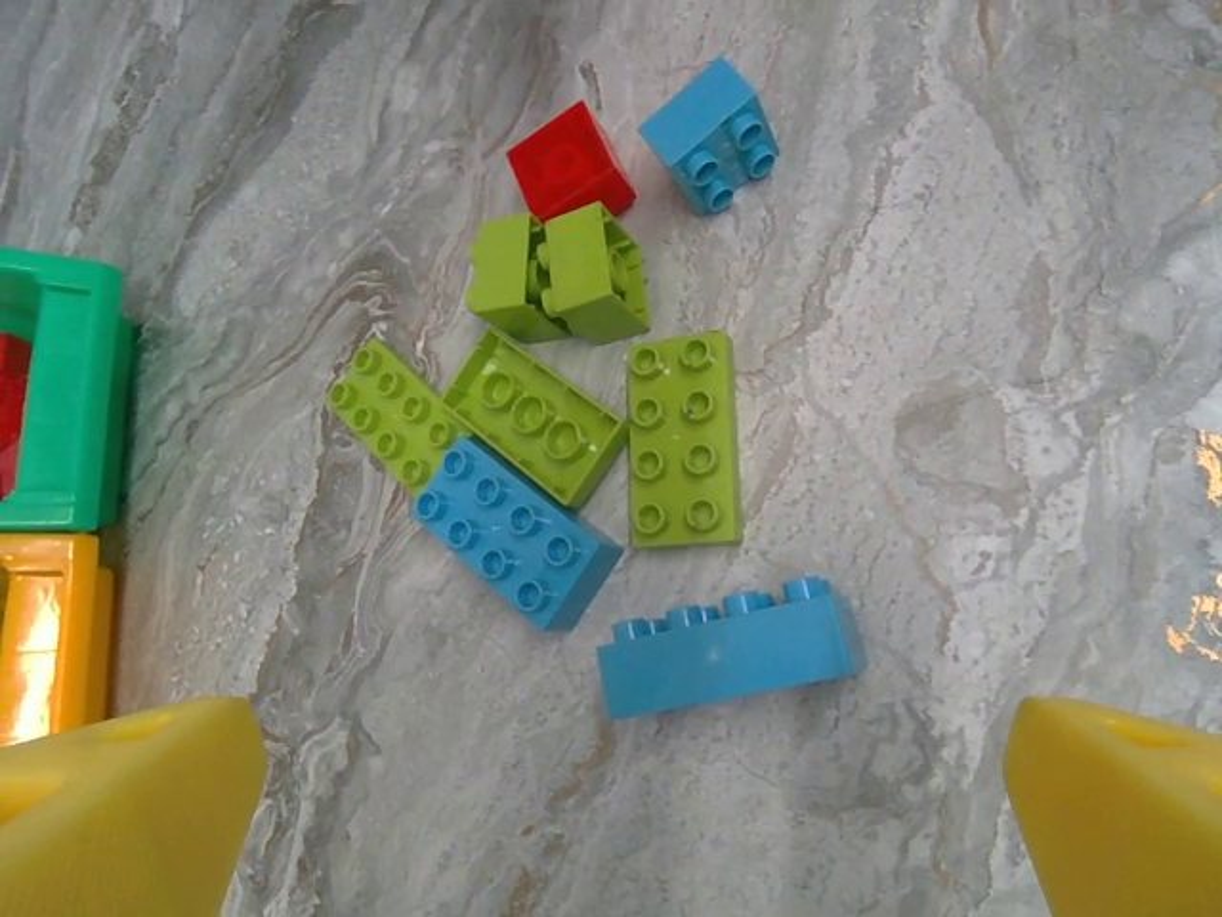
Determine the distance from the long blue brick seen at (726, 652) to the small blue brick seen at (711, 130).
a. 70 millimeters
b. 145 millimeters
b
